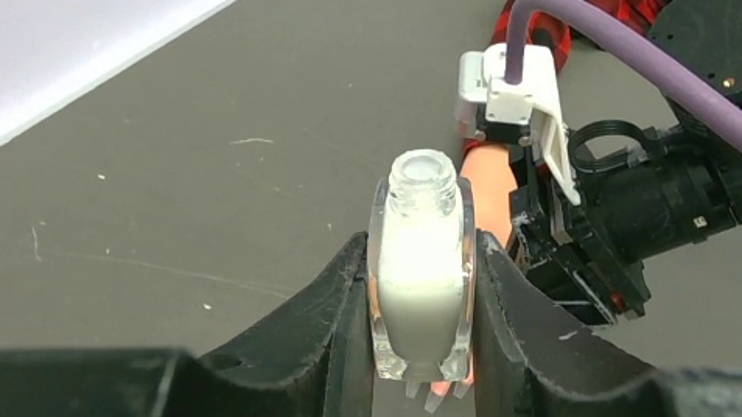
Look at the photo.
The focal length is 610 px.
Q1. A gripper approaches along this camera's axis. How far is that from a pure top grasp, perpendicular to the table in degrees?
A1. roughly 41°

